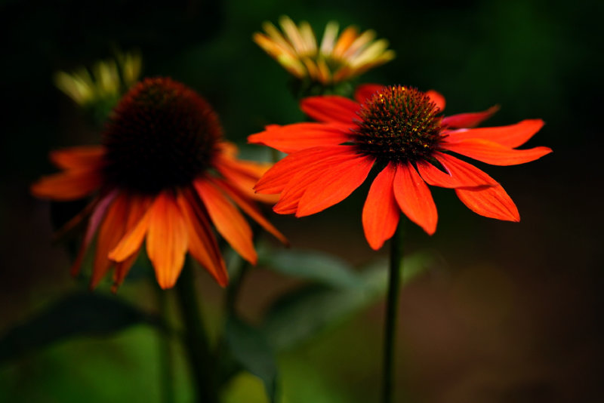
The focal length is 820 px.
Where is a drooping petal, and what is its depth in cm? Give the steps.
Pixel: (494, 152)
Edge pixels: (441, 146), (550, 152)
Span in pixels = √((550 − 441)² + (152 − 146)²) = 109 px
True span ≈ 2.9 cm
Depth = focal length × true span ÷ span in pixels = 820 × 2.9 ÷ 109 = 21.8 cm
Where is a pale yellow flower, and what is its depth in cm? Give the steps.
Pixel: (324, 55)
Edge pixels: (254, 41), (392, 58)
Span in pixels = √((392 − 254)² + (58 − 41)²) = 139 px
True span ≈ 4.4 cm
Depth = focal length × true span ÷ span in pixels = 820 × 4.4 ÷ 139 = 26.0 cm
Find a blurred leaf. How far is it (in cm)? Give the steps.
Pixel: (331, 303)
Edge pixels: (266, 333), (429, 258)
Span in pixels = √((429 − 266)² + (333 − 258)²) = 179 px
True span ≈ 6.3 cm
Depth = focal length × true span ÷ span in pixels = 820 × 6.3 ÷ 179 = 28.9 cm
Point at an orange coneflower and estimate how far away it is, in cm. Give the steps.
Pixel: (395, 157)
Edge pixels: (251, 141), (550, 150)
Span in pixels = √((550 − 251)² + (150 − 141)²) = 299 px
True span ≈ 8.1 cm
Depth = focal length × true span ÷ span in pixels = 820 × 8.1 ÷ 299 = 22.2 cm
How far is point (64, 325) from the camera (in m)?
0.26
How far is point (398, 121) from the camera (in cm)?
22.6
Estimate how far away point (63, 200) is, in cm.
25.3
